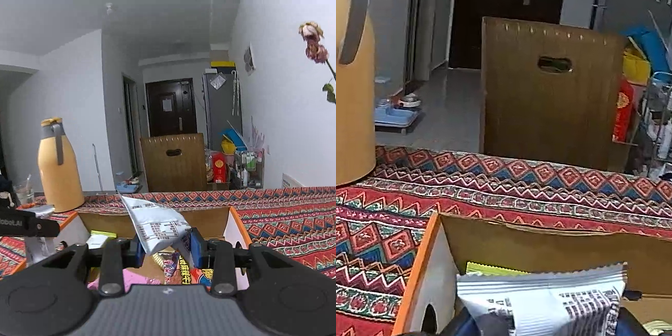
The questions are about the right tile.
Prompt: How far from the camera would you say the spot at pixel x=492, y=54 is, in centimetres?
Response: Roughly 105.3 cm from the viewpoint.

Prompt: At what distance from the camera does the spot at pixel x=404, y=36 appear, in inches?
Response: Roughly 129.5 in.

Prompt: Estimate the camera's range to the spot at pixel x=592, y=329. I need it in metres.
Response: It's roughly 0.125 m from the lens.

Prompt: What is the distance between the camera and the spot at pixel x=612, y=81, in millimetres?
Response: Somewhere near 1116 mm.

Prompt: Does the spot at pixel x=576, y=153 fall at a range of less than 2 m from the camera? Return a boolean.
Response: True

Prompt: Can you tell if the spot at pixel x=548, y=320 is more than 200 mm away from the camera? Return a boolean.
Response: False

